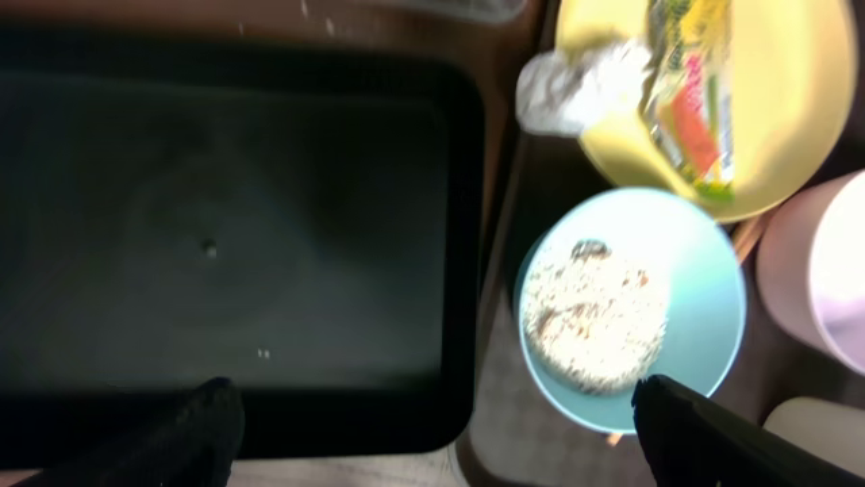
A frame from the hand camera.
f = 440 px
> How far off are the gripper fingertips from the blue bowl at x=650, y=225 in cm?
19.5
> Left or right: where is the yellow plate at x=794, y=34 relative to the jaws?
right
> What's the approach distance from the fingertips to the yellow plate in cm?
22.2
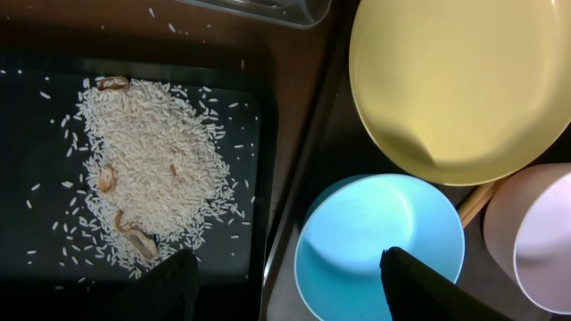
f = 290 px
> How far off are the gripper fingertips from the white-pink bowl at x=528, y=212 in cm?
19.6
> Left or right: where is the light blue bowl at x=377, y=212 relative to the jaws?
right
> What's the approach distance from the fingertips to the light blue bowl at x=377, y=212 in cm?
12.2
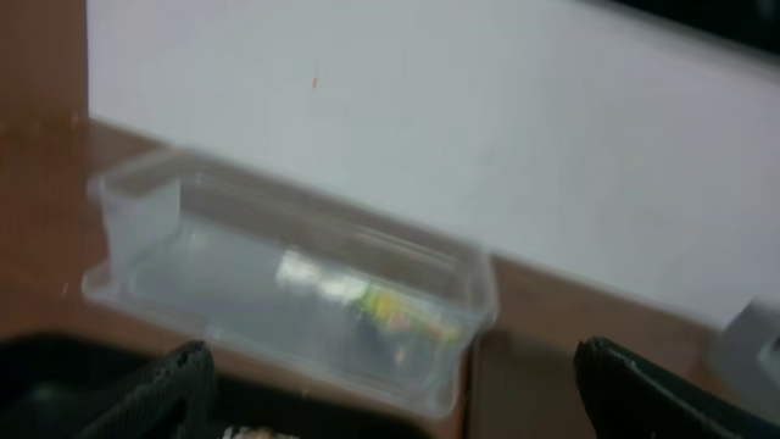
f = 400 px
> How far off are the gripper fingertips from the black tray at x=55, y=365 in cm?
26.9
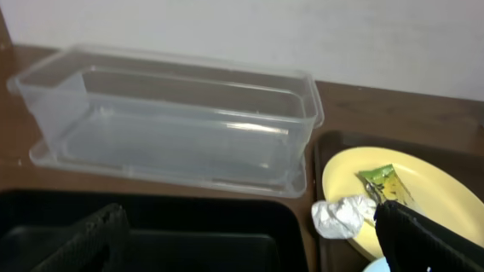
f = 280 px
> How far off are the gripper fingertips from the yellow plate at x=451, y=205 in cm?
33.5
